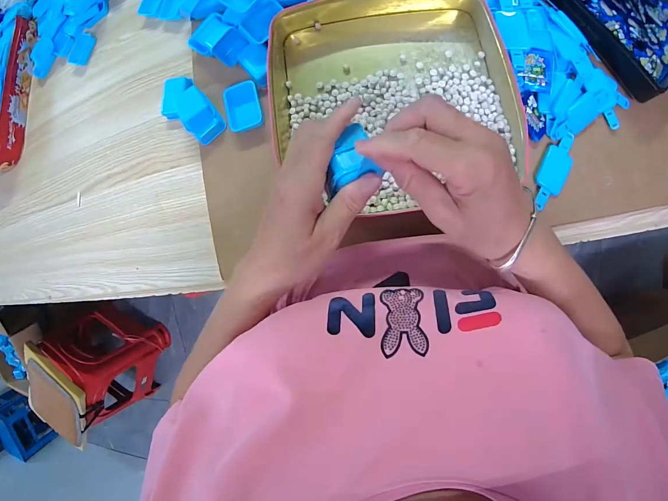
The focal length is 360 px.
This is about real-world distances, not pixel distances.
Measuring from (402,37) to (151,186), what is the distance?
38.2 centimetres

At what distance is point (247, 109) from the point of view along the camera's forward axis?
15.10 inches

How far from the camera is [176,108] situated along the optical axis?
1.252 ft

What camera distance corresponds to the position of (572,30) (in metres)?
0.30

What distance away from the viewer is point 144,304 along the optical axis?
1.36 metres

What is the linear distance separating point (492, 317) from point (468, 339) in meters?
0.02

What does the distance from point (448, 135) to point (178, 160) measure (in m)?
0.38

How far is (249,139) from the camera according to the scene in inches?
16.25

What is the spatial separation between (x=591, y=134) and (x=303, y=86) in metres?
0.36

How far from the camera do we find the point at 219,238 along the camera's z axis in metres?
0.43

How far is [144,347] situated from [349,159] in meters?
1.18

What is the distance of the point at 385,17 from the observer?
35.9 centimetres

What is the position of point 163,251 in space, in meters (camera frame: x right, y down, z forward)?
(-0.236, 0.002, 0.453)

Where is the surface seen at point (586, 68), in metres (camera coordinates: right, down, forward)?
(0.304, -0.220, 0.308)

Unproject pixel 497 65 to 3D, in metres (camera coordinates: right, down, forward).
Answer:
(0.179, -0.204, 0.323)

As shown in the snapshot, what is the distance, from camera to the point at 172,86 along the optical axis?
0.40 metres

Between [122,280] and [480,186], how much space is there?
0.51 m

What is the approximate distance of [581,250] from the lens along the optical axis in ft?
3.46
